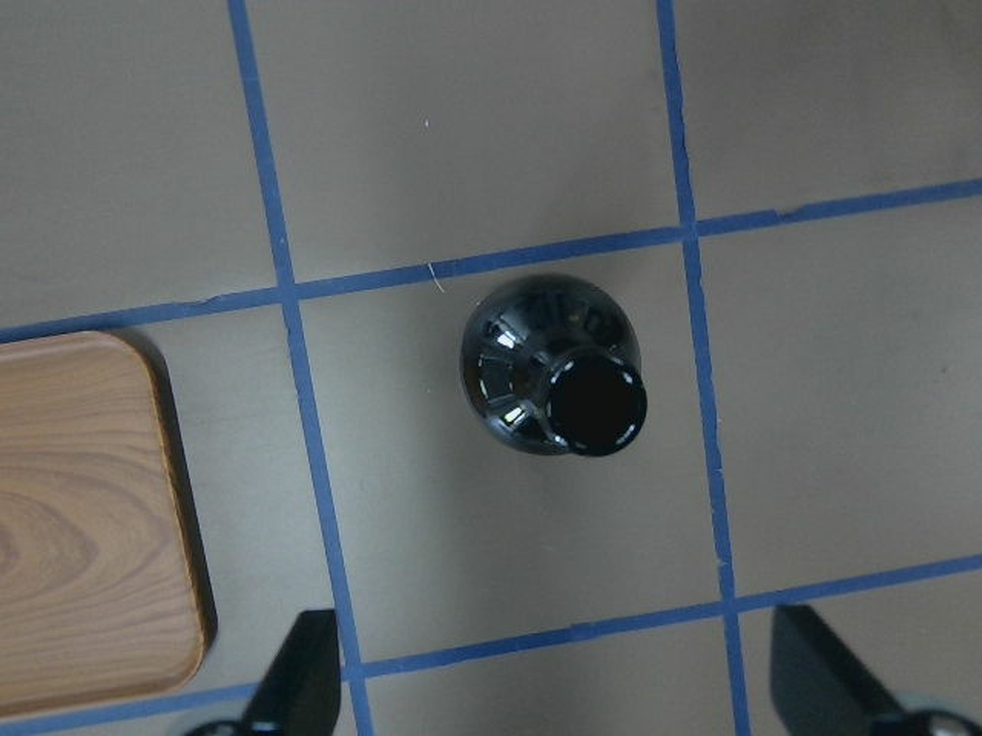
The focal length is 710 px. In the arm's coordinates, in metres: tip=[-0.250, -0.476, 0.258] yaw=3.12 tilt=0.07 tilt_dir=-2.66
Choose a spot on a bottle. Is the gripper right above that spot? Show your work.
Bottle: at (574, 399)
Where the gripper would land: (490, 428)
Error right in the image ≈ 0.011 m
Error up in the image ≈ 0.047 m
Image right, in the arm's axes = (cos(yaw), sin(yaw)) = (cos(3.12), sin(3.12)) = (-1.000, 0.022)
Image up, in the arm's axes = (-sin(yaw), cos(yaw)) = (-0.022, -1.000)
Move = error right × image right + error up × image up = 0.011 × (-1.000, 0.022) + 0.047 × (-0.022, -1.000) = (-0.012, -0.047) m
Target = tip + move = (-0.250, -0.476) + (-0.012, -0.047) = (-0.262, -0.523) m
Distance to move = √((-0.012)² + (-0.047)²) = 0.049 m
Lined up (within 0.02 m)? 0.049 ≥ 0.02, so no
